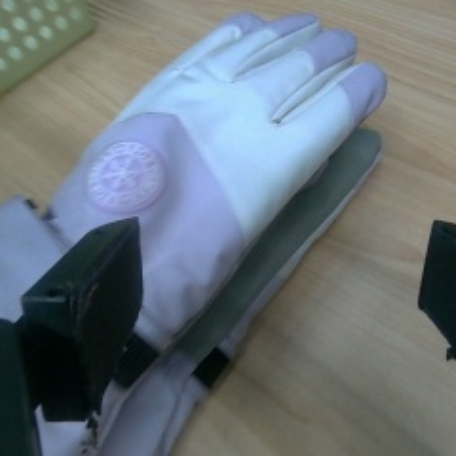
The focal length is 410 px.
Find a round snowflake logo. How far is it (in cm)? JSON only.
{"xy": [124, 175], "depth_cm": 15.0}
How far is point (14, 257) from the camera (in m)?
0.146
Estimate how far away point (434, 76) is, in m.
0.269
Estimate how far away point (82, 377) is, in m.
0.067
